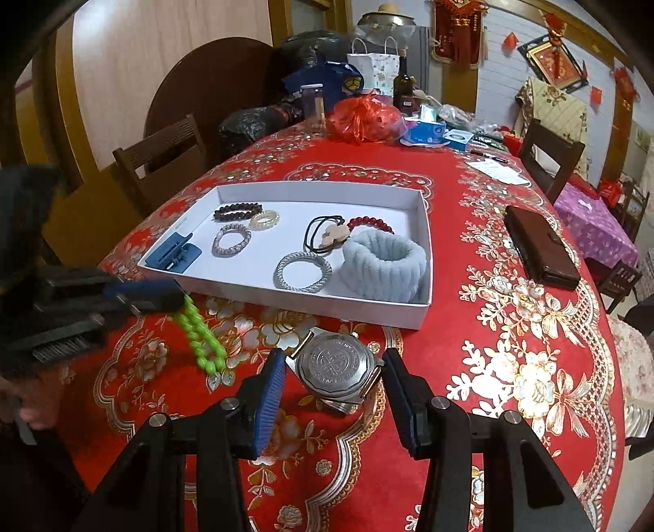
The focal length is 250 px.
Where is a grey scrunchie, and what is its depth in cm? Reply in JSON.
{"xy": [387, 265], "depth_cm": 19.3}
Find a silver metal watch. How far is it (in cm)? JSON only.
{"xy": [337, 368], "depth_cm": 11.2}
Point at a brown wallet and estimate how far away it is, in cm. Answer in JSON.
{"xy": [539, 248], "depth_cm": 24.6}
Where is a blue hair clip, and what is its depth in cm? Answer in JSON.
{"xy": [173, 255], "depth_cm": 27.2}
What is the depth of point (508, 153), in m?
0.622
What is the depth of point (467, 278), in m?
0.245
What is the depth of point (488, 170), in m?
0.476
